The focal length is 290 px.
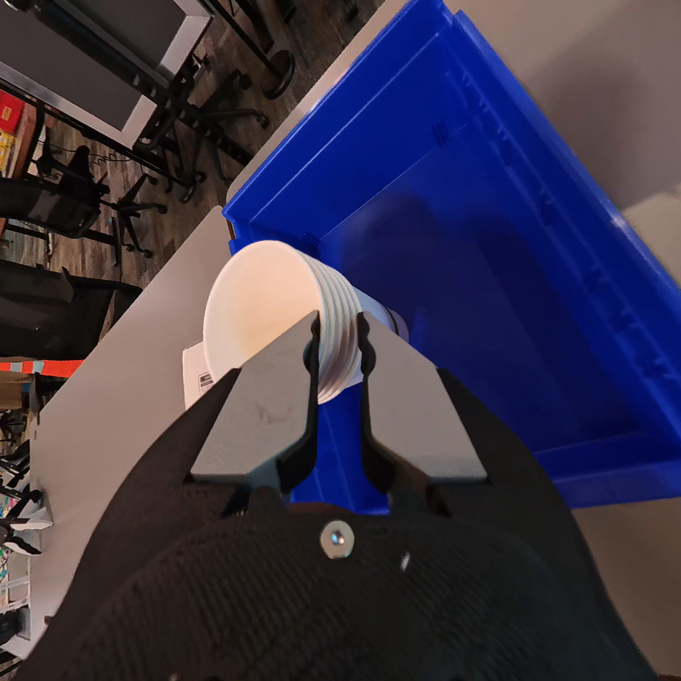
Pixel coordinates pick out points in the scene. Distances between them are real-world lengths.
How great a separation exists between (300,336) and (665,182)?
0.24 meters

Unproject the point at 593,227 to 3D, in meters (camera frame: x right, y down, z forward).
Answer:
(0.107, -0.047, 0.120)

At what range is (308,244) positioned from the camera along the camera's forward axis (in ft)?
1.06

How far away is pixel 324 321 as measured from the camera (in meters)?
0.12

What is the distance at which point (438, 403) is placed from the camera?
82mm

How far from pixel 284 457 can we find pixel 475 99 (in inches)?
8.75

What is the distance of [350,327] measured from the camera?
140 millimetres

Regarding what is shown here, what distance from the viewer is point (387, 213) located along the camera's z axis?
10.93 inches

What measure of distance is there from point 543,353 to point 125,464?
71.3 cm

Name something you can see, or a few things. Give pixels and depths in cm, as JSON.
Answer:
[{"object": "blue bin", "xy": [460, 258], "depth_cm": 23.6}]

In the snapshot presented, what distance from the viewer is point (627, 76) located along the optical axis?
18.9 centimetres

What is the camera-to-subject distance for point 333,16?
1391 mm

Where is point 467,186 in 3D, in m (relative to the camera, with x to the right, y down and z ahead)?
(0.106, -0.128, 0.237)

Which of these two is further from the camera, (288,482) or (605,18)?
(605,18)

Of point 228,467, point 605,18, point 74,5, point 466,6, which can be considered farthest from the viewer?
point 74,5

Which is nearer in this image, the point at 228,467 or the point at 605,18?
the point at 228,467

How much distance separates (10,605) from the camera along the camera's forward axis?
1.02 meters

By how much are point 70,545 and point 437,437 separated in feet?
3.47
